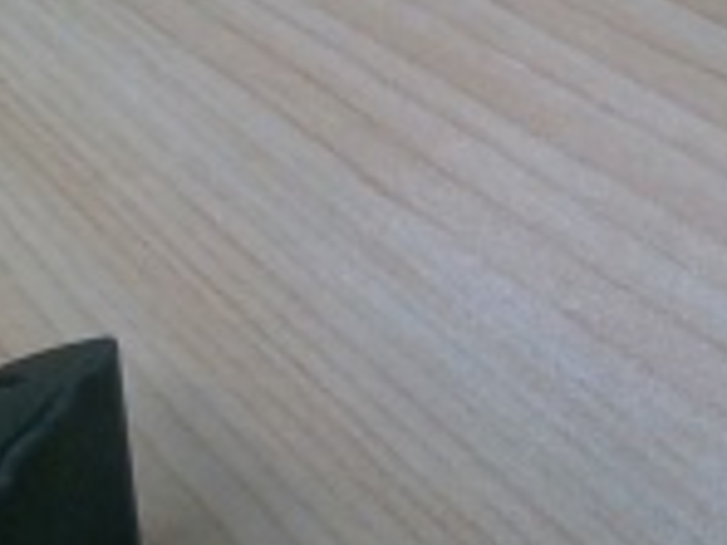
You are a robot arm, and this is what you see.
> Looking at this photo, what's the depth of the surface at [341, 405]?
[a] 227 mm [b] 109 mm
b
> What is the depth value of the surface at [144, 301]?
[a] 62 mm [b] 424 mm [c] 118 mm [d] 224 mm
c
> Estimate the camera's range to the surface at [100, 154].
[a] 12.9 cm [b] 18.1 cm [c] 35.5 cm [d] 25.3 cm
a
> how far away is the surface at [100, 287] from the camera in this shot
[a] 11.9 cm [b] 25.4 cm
a
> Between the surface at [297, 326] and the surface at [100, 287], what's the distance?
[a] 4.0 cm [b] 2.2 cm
b
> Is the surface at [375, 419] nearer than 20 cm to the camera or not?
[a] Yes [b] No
a
